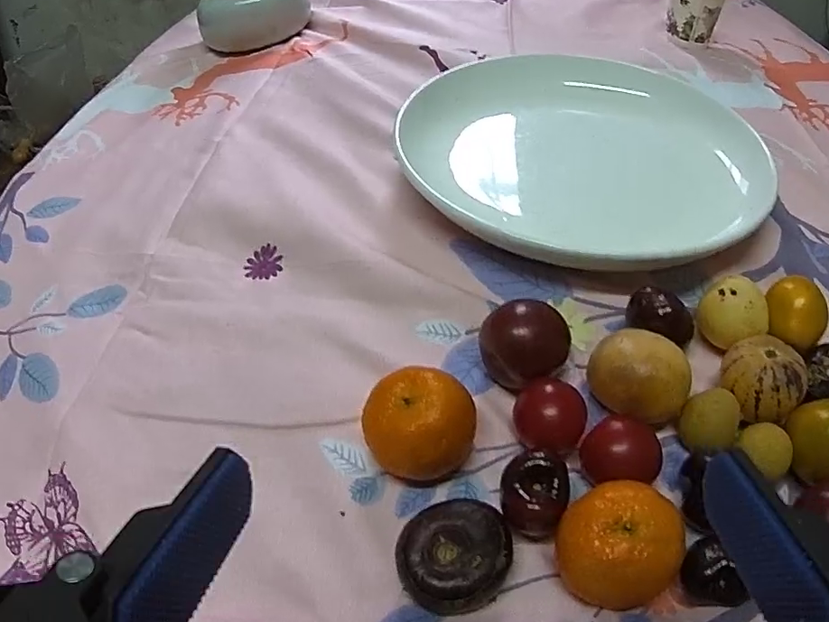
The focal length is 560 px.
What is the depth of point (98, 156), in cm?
39.1
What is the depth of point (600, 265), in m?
0.28
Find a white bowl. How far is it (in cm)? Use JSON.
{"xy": [256, 6], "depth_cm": 52.1}
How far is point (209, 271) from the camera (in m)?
0.30
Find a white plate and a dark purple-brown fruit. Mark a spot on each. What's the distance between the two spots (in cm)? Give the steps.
White plate: pixel (567, 161), depth ≈ 37.0 cm
Dark purple-brown fruit: pixel (522, 336), depth ≈ 22.8 cm
Difference in the image plane ≈ 11.6 cm
Depth difference = 37.0 - 22.8 = 14.2 cm
Total distance = sqrt(difference in the image plane^2 + depth difference^2) = sqrt(11.6^2 + 14.2^2) = 18.3 cm
